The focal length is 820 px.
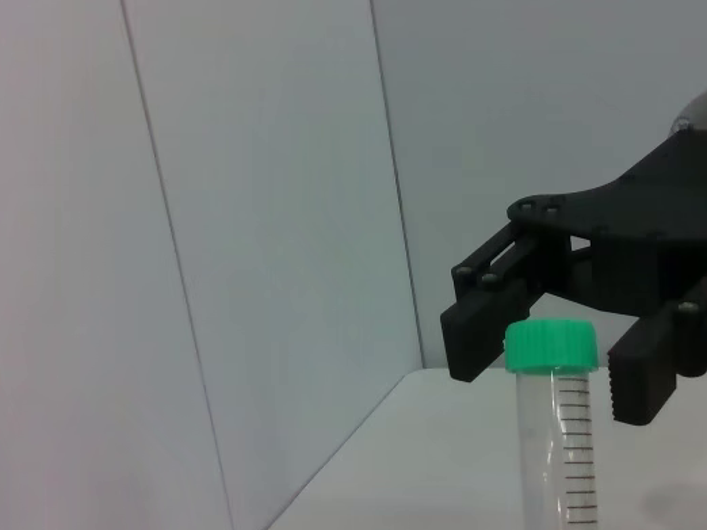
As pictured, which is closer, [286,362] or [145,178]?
[145,178]

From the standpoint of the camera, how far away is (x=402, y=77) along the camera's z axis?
839 mm

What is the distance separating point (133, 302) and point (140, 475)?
0.334 feet

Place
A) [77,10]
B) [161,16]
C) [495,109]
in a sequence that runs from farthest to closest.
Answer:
[495,109] > [161,16] > [77,10]

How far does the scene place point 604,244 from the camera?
0.27 meters

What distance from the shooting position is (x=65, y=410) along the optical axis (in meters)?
0.44

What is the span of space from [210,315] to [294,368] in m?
0.12

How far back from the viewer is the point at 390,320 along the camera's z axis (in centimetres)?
84.5

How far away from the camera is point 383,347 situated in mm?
828

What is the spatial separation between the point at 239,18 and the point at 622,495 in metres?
0.44

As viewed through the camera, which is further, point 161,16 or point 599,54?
point 599,54

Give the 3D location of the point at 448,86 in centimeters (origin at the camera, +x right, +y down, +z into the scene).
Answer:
(9.5, -17.8, 82.3)

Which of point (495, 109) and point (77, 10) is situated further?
point (495, 109)

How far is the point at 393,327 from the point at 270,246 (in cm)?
25.4

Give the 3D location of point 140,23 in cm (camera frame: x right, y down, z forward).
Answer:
(-12.9, -14.6, 50.8)

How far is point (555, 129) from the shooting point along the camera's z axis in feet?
2.60

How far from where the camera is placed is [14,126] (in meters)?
0.42

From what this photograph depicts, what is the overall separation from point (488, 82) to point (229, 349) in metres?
0.40

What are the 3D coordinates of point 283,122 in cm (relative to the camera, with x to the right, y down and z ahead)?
(-5.6, -11.3, 66.1)

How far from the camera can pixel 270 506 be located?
0.62 m

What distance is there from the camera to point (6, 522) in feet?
1.32

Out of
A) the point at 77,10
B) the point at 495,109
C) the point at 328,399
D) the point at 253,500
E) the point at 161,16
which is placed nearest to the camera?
the point at 77,10

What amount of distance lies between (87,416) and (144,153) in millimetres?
160
